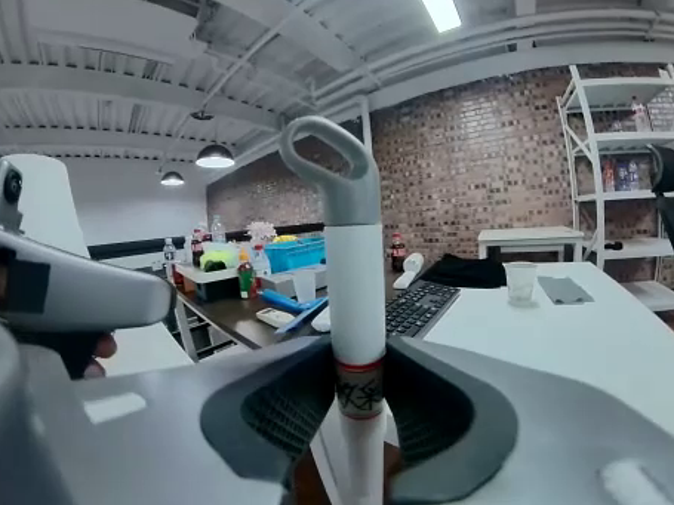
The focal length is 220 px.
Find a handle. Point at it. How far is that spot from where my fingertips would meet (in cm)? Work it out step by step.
Where the fingertips would meet: at (351, 332), depth ≈ 10.7 cm
Handle: at (350, 197), depth ≈ 8.1 cm
Forward = object depth - fingertip depth = 8.1 - 10.7 = -2.6 cm
Right of the fingertips ≈ 0.1 cm
Down from the fingertips ≈ -6.4 cm
Total distance = sqrt(forward^2 + right^2 + down^2) = sqrt((-2.6)^2 + 0.1^2 + (-6.4)^2) = 6.9 cm
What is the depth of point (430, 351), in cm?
8.2
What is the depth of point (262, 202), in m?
3.958
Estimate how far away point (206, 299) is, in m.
0.645
